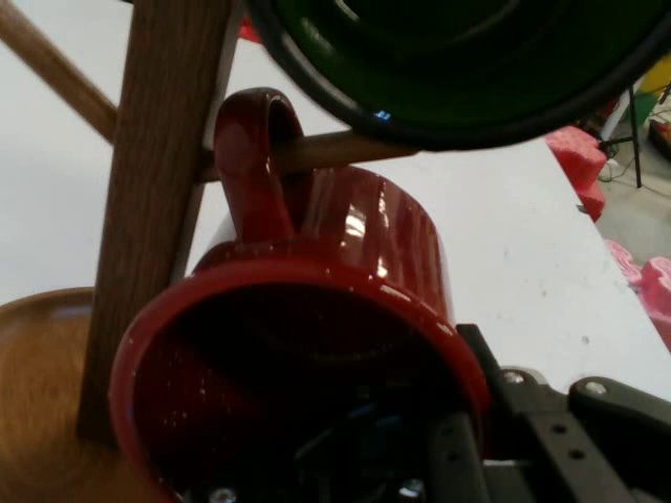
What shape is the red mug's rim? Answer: Round
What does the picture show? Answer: A red mug hangs by its handle from a wooden rack above a white table, with a green vessel above it and black gripper parts at the lower edge.
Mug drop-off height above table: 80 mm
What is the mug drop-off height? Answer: 80 mm
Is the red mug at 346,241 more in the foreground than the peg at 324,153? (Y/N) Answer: Y
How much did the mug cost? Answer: I can't tell its price from the photo.
